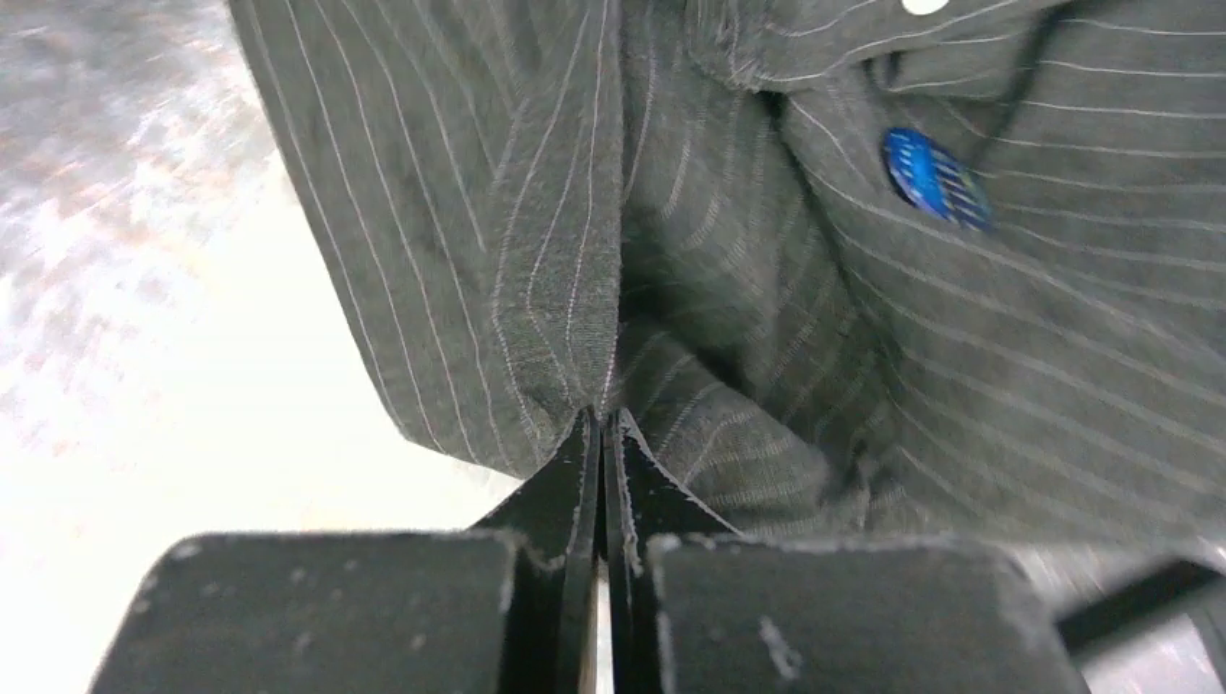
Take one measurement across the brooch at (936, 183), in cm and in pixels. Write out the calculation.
True size ≈ 4.5 cm
Edges: (885, 138), (987, 227)
Size in the image = √((987 - 885)² + (227 - 138)²) = 135 px
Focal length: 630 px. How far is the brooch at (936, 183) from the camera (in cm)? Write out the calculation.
Depth = focal length · true size / size in the image = 630 · 4.5 / 135 = 21.0 cm
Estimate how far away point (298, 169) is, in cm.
20.8
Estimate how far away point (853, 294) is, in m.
0.21
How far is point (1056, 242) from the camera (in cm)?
19.8
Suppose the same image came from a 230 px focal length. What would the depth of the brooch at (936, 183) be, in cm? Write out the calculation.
Depth = focal length · true size / size in the image = 230 · 4.5 / 135 = 7.7 cm
